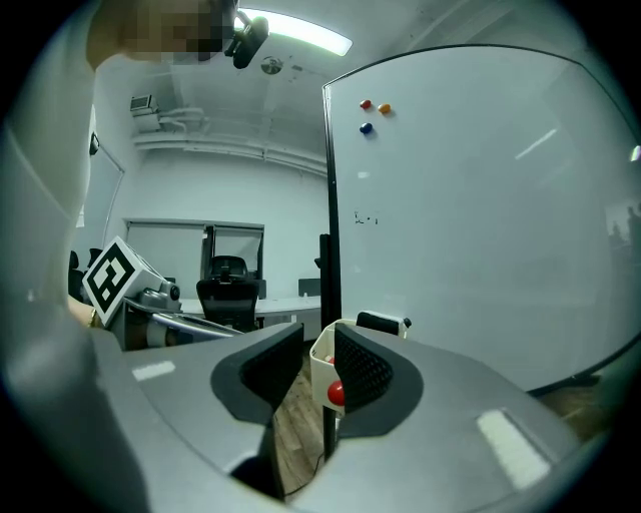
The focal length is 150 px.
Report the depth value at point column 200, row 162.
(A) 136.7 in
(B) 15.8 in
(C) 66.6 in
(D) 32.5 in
C
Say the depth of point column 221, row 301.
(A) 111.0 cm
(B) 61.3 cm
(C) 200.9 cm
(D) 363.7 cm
A
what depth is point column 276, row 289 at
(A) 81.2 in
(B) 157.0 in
A
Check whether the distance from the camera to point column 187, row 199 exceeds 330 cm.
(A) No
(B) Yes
A
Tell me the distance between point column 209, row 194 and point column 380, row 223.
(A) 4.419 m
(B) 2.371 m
B
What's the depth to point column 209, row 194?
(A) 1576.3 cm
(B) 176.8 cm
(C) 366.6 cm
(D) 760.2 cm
B
